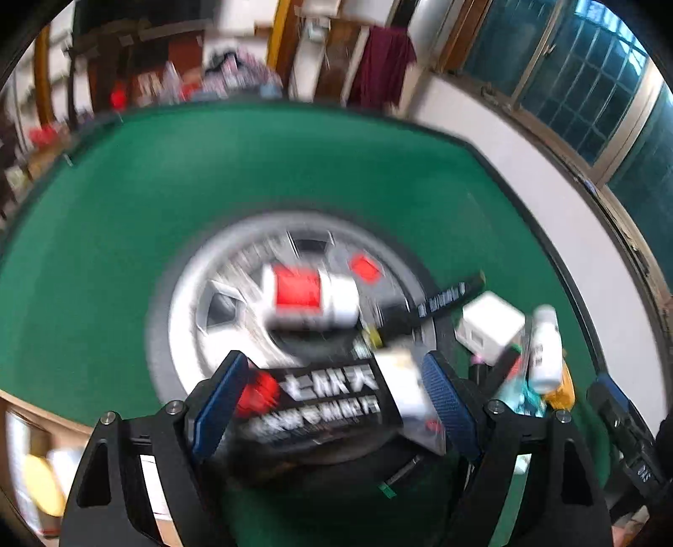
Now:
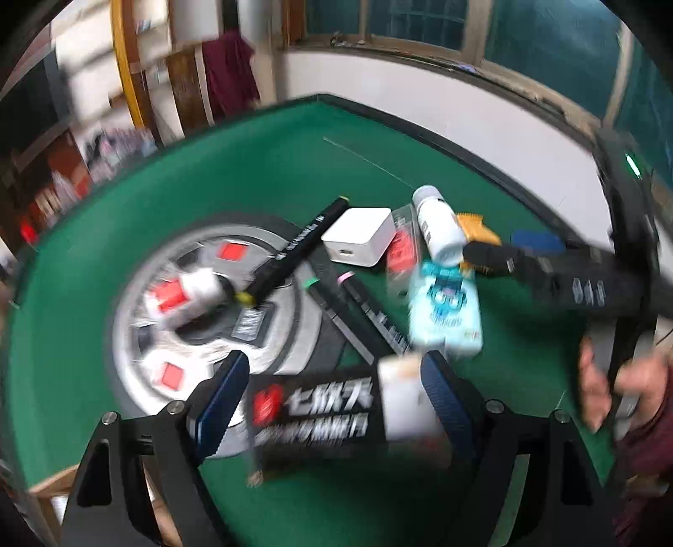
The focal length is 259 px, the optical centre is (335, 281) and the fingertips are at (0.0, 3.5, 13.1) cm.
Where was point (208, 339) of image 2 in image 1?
[308, 356]
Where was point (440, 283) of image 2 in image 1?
[525, 404]
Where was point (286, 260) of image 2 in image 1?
[423, 315]
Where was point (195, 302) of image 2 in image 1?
[324, 316]
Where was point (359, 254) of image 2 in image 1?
[486, 349]
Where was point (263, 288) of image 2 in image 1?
[391, 332]
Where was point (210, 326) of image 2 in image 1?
[313, 342]
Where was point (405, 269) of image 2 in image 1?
[507, 378]
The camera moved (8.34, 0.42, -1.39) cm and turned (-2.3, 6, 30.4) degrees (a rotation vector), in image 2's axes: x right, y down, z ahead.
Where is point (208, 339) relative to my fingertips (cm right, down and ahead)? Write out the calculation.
Match in image 1: (308, 356)
Lens distortion: too large to triangulate
Depth by eye ≈ 16.6 cm
Right of the camera ≈ -9.0 cm
Down from the camera ≈ 4.1 cm
From the fingertips = (right, down, depth) − fingertips = (-9.0, 4.1, 16.6) − (0.0, 3.5, 13.1) = (-9.0, 0.6, 3.5) cm
Would closing now pinch that exact spot? no
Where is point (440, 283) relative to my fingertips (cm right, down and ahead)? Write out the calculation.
Match in image 1: (525, 404)
Lens distortion: too large to triangulate
Depth by eye ≈ 17.3 cm
Right of the camera ≈ 7.5 cm
Down from the camera ≈ 0.1 cm
From the fingertips = (right, down, depth) − fingertips = (7.5, 0.1, 17.3) − (0.0, 3.5, 13.1) = (7.5, -3.4, 4.2) cm
Would closing now pinch that exact spot? no
